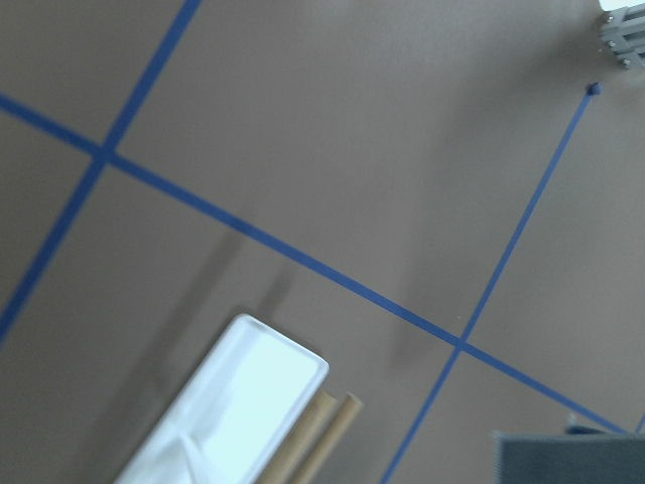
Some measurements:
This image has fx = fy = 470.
shallower of the spot at (445,125) and the spot at (470,358):
The spot at (445,125)
true distance the spot at (578,371) to the spot at (142,227):
568 millimetres
the spot at (142,227) camera distance:
357 millimetres
nearest pick (the spot at (578,371), the spot at (498,83)):
The spot at (498,83)
the spot at (353,26) distance from viewpoint:
380 millimetres
distance between the spot at (498,83) and the spot at (445,125):
69 millimetres
sensor-to-spot at (143,466) distance:
407 millimetres
